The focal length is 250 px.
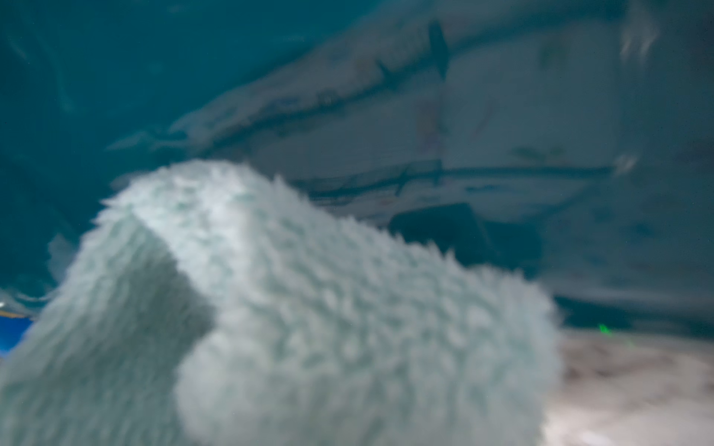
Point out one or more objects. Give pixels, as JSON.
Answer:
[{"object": "pale aqua cloth", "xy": [329, 308]}]

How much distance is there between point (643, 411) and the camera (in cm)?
7.2
